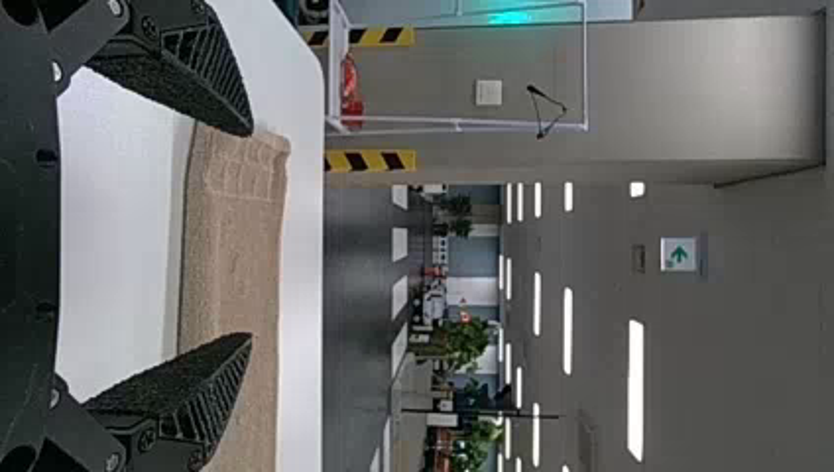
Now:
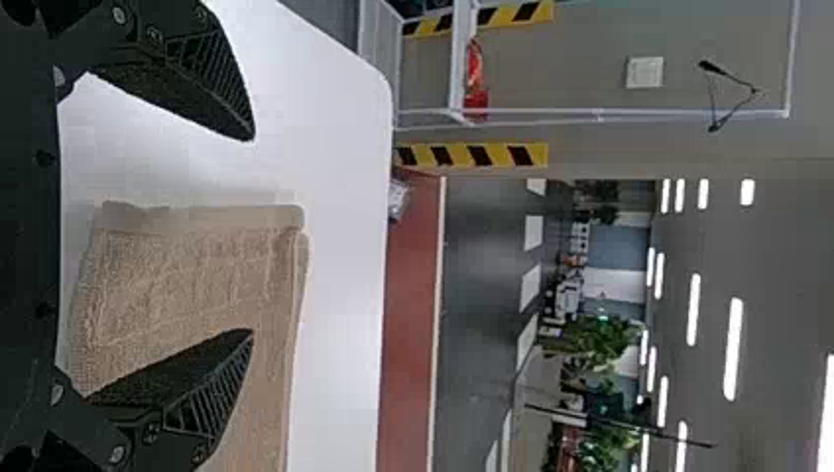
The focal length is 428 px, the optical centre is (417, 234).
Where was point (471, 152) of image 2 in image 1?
[348, 158]
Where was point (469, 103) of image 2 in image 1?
[346, 111]
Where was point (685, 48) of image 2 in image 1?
[517, 73]
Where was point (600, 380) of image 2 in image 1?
[467, 381]
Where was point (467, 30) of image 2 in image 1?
[341, 47]
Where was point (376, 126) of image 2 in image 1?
[314, 97]
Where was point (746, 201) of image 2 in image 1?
[568, 207]
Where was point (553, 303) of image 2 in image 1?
[421, 311]
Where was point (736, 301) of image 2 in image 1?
[567, 291]
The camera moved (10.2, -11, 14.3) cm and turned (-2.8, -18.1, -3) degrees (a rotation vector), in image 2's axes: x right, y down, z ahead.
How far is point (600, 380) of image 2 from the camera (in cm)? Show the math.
Same point in image 1: (467, 381)
Lens distortion: small
Without the rotation = (467, 381) rotated by (2.8, 18.1, 3) degrees = (604, 376)
Shift in x = 604 - 600 = 4 px, too small to triangulate
Depth by eye ≈ 1000.3 cm
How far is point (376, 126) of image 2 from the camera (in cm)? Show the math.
Same point in image 1: (314, 97)
Lens distortion: small
Without the rotation = (314, 97) rotated by (2.8, 18.1, 3) degrees = (458, 75)
Shift in x = 458 - 376 = 82 px
Pixels from centre = 458 - 417 = 41 px
Depth = (focal length × move right - pixels from centre × move ahead) / shift = (428 × 10.2 - 41 × 14.3) / 82 = (4365.6 - 586.3) / 82 = 3779.3 / 82 = 46.1 cm
